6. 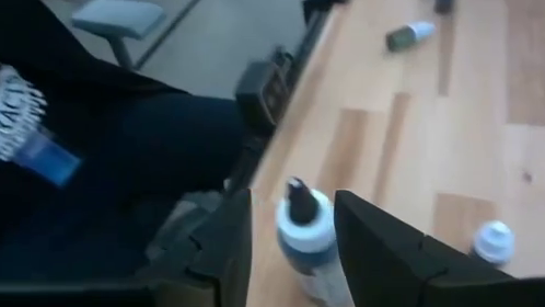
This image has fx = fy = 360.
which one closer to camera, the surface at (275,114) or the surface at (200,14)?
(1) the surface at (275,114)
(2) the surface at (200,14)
1

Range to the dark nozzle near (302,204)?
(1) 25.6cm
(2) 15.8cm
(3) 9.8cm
2

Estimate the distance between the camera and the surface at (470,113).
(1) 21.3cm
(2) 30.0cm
2

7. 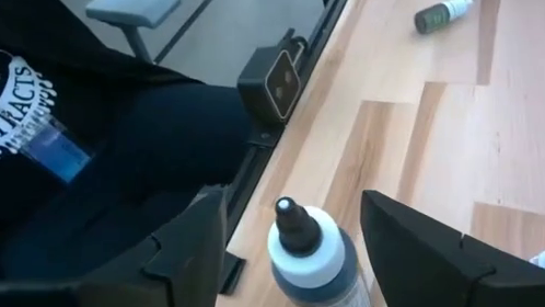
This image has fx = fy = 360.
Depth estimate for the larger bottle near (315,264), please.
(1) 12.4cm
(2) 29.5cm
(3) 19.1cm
1

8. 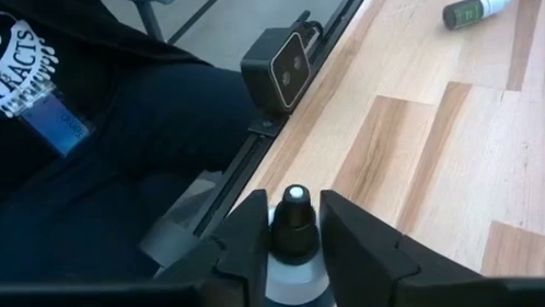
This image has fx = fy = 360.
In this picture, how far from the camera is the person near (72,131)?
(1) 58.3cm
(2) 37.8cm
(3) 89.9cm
1

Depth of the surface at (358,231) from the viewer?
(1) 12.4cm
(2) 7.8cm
2

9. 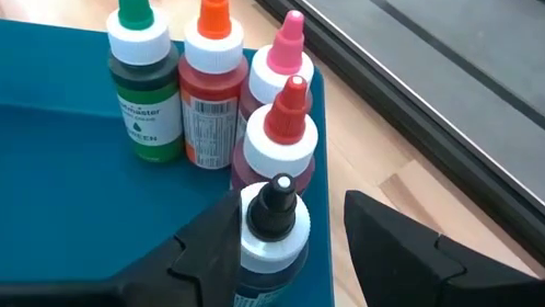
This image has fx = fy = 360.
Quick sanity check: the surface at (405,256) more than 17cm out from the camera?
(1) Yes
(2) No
2

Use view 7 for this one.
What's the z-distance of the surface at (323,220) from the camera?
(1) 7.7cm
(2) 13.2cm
2

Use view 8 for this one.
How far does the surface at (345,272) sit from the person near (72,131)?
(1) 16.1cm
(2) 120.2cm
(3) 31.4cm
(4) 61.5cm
4

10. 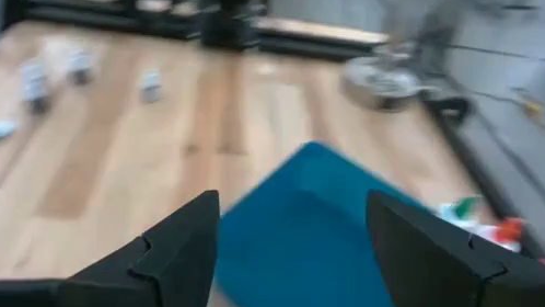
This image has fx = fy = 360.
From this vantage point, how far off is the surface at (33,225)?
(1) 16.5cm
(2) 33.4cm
2

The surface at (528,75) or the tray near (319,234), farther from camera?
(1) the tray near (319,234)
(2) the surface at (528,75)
2

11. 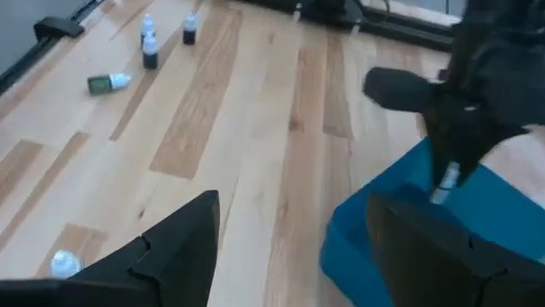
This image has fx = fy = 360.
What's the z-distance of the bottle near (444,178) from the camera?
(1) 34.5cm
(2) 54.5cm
1

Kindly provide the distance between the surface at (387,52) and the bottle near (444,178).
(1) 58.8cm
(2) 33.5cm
2

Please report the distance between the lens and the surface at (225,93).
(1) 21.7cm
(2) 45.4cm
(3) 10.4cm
2

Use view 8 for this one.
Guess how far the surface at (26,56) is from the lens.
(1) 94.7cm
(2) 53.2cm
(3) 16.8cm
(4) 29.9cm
2

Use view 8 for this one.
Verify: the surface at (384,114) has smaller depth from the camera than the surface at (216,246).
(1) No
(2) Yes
1

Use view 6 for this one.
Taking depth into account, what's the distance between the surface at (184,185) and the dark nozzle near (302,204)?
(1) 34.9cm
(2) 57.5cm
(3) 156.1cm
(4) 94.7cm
2

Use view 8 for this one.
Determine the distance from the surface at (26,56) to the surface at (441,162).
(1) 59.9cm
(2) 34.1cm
1

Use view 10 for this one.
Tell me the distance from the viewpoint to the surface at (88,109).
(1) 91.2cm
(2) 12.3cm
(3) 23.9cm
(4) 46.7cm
4

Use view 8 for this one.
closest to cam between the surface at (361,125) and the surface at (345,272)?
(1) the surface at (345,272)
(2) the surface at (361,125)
1

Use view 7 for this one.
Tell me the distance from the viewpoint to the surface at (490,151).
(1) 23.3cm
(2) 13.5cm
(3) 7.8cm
1

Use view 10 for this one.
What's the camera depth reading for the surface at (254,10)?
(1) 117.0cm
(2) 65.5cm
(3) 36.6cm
2

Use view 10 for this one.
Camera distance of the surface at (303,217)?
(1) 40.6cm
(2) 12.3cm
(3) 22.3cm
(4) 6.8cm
1

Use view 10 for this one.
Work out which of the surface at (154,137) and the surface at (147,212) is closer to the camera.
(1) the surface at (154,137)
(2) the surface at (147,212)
2

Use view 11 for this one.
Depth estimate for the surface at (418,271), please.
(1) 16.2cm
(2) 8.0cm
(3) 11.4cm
2

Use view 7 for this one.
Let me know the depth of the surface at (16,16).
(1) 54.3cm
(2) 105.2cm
1

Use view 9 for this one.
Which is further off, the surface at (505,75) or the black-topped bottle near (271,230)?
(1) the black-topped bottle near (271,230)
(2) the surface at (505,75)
2

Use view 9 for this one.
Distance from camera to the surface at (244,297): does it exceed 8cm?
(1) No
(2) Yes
2

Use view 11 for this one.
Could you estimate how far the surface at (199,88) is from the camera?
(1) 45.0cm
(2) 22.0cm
1

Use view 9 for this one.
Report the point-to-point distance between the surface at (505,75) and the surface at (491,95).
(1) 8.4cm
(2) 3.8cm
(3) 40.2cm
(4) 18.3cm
4

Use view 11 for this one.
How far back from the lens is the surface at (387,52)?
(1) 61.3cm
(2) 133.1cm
1

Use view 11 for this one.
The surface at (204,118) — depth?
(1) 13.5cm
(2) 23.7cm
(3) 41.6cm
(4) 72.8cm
3

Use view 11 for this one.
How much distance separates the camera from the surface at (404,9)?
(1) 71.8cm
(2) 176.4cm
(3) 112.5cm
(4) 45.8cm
1

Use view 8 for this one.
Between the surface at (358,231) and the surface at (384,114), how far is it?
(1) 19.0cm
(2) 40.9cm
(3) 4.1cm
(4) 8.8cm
1

